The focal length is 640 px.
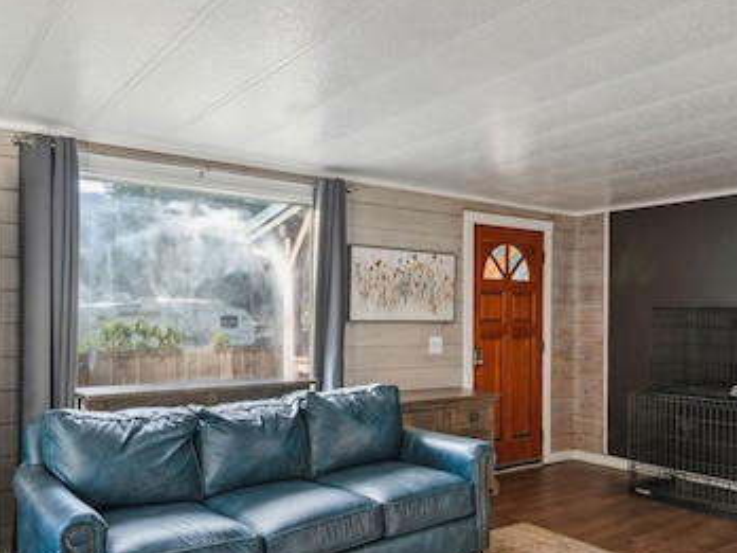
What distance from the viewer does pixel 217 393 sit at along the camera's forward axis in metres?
3.70

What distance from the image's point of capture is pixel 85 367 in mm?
3534

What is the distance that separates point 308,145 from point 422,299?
1777 mm

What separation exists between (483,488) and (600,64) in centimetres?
208

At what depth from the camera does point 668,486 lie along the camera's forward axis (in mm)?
5130

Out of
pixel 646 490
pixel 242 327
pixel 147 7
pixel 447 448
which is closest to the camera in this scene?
pixel 147 7

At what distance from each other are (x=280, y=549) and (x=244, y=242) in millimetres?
2300

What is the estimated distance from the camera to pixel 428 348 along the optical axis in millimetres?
5167

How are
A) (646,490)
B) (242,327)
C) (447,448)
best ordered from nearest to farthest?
(447,448)
(242,327)
(646,490)

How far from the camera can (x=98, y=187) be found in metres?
3.67

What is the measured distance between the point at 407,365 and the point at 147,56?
3.21m

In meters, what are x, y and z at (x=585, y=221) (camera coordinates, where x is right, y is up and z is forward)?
(2.00, 0.49, 6.37)

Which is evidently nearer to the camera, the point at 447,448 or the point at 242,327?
the point at 447,448

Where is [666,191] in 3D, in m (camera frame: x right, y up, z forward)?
(2.28, 0.64, 5.38)

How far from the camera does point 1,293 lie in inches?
125

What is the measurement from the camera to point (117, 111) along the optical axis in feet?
10.2

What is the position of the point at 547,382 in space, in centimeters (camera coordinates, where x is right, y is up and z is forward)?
(163, -100, 612)

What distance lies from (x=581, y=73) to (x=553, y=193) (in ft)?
9.00

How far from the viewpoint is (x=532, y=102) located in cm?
310

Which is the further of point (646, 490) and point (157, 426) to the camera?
point (646, 490)

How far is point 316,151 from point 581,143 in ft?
4.95

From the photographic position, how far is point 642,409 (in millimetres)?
5603

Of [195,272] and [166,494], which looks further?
[195,272]
